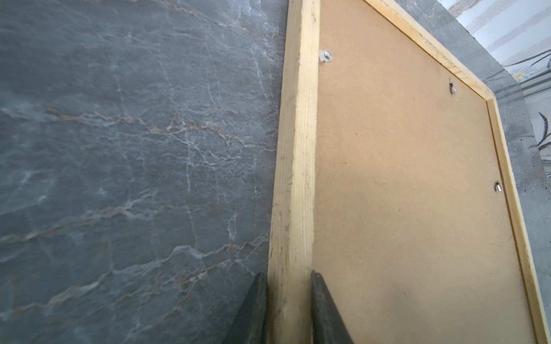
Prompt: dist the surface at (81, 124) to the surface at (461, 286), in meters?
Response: Approx. 0.265 meters

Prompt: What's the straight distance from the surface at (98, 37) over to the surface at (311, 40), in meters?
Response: Approx. 0.104 meters

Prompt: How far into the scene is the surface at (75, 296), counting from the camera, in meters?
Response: Approx. 0.074 meters

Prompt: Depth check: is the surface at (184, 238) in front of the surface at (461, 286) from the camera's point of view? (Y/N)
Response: Y

